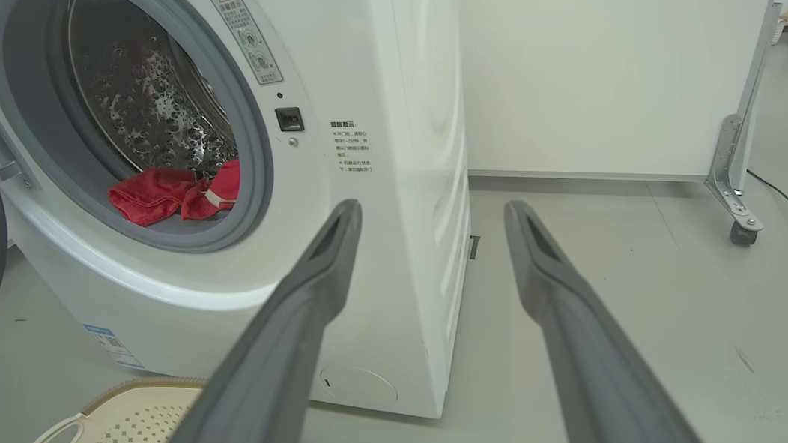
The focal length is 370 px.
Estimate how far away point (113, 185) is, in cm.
48.6
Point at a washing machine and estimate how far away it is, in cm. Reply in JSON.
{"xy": [187, 37], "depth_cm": 30.3}
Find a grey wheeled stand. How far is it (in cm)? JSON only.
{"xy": [746, 225], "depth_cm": 75.4}
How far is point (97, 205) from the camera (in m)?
0.456
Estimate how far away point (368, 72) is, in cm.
27.6
